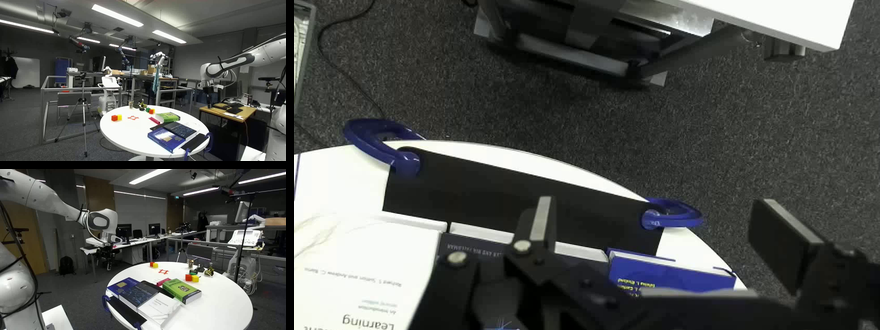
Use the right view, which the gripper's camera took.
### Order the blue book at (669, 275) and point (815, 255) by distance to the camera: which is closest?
Point (815, 255)

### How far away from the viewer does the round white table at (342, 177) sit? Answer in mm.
449 millimeters

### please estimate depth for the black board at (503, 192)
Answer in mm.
475 millimeters

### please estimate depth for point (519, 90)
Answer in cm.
117.9 centimeters

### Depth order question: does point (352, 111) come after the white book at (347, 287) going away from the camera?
Yes

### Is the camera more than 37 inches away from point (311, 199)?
No

